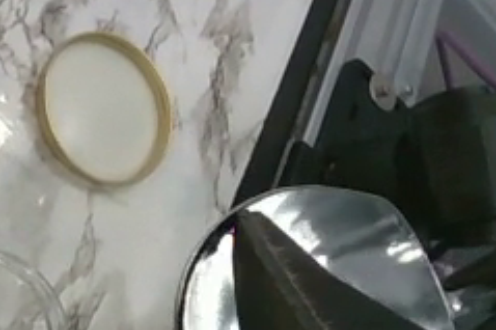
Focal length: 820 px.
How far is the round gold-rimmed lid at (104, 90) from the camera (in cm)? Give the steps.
Real size ≈ 8.6 cm
Opposite edges: (104, 34), (104, 183)
Size in the image = 183 - 34 = 149 px
Distance from the camera = focal length · real size / size in the image = 820 · 8.6 / 149 = 47.3 cm
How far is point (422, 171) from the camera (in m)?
0.46
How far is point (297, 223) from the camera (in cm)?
19.7
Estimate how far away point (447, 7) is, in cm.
70.4
